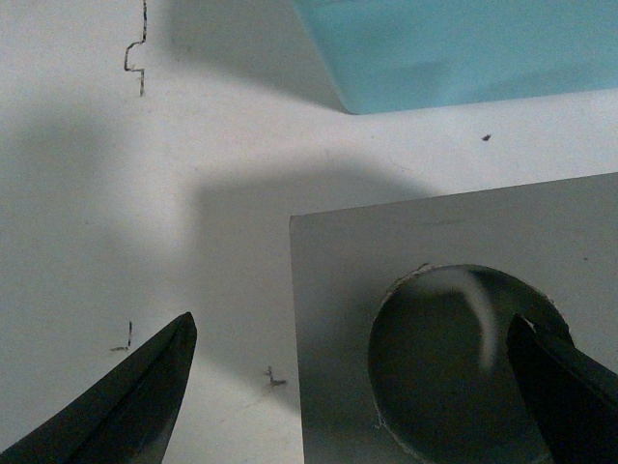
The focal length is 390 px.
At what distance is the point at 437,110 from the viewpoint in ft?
0.63

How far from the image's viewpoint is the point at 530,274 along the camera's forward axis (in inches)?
3.86

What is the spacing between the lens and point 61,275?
0.734 feet

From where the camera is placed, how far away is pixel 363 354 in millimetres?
104

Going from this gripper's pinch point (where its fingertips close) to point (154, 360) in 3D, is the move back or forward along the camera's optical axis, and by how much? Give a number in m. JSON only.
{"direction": "back", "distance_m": 0.021}

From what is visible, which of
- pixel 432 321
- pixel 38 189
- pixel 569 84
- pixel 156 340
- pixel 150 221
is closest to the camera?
pixel 156 340

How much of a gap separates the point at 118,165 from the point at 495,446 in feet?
0.75

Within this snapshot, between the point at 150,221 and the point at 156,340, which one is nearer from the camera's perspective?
the point at 156,340

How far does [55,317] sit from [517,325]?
234 mm

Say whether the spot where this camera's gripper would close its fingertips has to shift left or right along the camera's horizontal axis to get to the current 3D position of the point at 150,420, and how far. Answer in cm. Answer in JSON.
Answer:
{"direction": "left", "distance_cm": 4.2}

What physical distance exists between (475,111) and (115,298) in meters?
0.21

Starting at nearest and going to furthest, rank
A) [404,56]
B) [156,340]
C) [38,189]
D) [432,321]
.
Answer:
[156,340]
[432,321]
[404,56]
[38,189]

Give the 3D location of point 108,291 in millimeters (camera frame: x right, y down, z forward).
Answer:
(-112, 30, 215)

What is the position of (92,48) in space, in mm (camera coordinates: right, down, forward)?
(-143, -125, 252)

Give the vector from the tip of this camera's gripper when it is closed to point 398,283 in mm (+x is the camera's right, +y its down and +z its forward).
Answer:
(15, -9, 3)

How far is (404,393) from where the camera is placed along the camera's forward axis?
107 mm

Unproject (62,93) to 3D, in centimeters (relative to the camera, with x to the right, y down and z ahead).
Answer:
(-16.1, -9.4, 25.0)

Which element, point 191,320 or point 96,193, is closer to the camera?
point 191,320

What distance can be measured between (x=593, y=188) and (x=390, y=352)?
69mm

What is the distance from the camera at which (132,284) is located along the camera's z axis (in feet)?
0.70

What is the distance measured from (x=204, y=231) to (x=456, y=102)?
0.14 metres

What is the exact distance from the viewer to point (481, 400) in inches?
4.10

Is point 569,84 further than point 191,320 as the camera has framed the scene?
Yes

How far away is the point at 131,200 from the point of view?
0.731ft

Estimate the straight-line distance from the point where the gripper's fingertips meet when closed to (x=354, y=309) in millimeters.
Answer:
6

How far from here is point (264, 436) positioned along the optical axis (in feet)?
0.60
